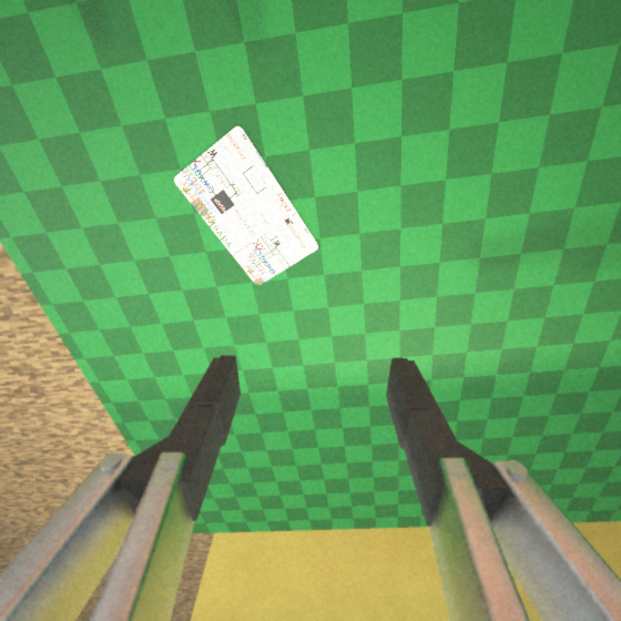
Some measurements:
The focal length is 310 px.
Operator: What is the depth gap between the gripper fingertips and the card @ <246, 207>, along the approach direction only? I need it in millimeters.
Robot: Approximately 106 millimeters.
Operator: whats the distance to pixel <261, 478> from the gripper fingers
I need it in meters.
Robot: Approximately 0.272 meters.
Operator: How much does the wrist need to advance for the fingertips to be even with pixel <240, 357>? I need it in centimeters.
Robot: Approximately 11.1 centimeters.
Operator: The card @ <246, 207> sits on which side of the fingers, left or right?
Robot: Left.
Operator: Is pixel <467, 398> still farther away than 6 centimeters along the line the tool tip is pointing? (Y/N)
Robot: Y.
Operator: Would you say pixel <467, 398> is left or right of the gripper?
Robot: Right.
